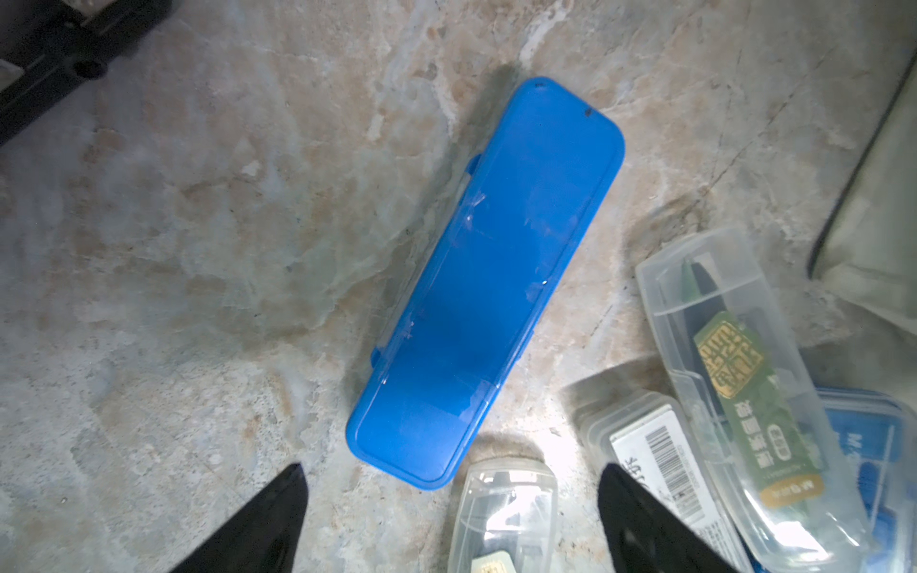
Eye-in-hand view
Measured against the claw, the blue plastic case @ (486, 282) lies right.
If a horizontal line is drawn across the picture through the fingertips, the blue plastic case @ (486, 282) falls above it.
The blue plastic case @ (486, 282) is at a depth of 13.6 cm.
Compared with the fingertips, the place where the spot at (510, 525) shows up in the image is lower.
